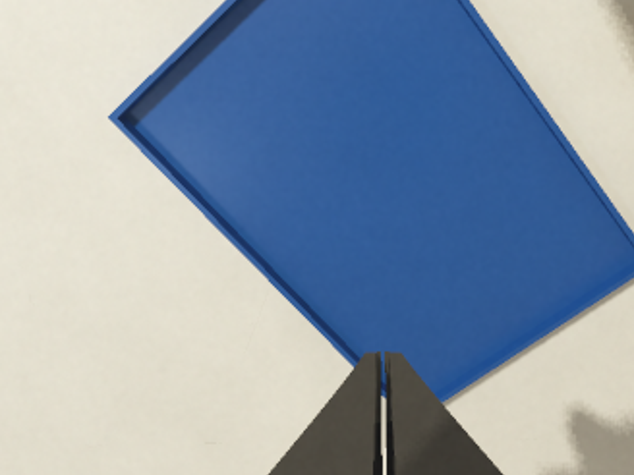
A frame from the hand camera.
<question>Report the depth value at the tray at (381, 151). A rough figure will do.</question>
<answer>27 centimeters.</answer>
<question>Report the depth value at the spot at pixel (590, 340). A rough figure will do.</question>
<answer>30 centimeters.</answer>
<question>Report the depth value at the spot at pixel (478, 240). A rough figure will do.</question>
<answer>28 centimeters.</answer>
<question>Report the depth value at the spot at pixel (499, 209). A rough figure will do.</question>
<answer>28 centimeters.</answer>
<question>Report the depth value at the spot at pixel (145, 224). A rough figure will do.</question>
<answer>31 centimeters.</answer>
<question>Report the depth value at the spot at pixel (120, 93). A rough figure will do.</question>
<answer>29 centimeters.</answer>
